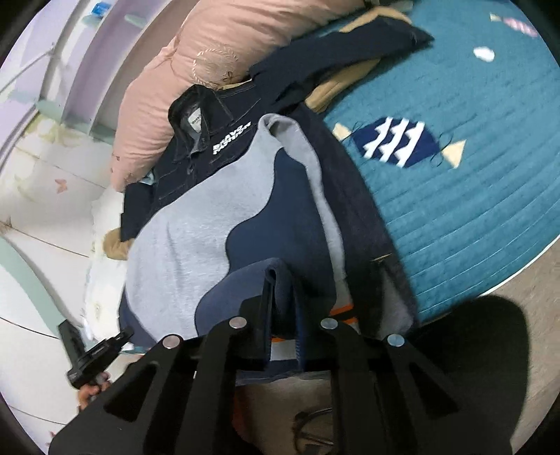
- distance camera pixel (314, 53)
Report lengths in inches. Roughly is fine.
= 9
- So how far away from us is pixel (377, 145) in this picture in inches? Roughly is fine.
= 8
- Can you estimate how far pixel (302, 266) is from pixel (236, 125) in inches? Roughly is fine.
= 12
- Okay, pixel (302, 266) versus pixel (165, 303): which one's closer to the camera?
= pixel (302, 266)
